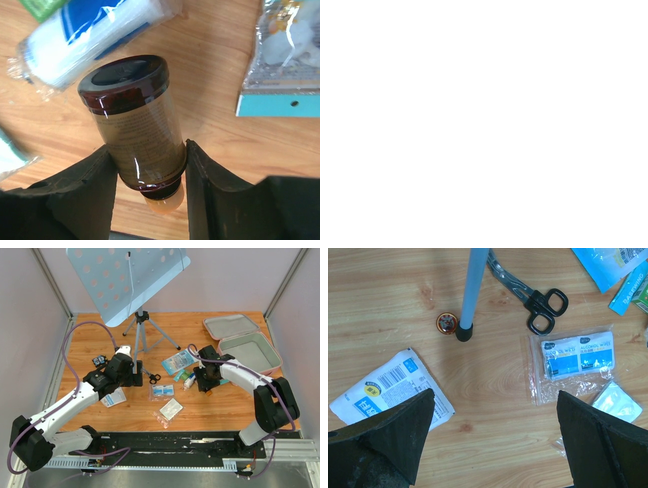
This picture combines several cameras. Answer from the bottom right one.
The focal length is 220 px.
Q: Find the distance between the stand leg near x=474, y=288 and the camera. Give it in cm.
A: Its depth is about 19 cm.
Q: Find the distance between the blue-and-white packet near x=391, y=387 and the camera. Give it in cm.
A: Its depth is about 25 cm.
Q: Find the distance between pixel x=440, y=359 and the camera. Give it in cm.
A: Its depth is about 27 cm.
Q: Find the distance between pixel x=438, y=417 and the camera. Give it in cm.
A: Its depth is about 26 cm.
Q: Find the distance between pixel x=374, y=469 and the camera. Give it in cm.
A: Its depth is about 8 cm.
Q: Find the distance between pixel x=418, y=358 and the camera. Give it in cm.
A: Its depth is about 26 cm.
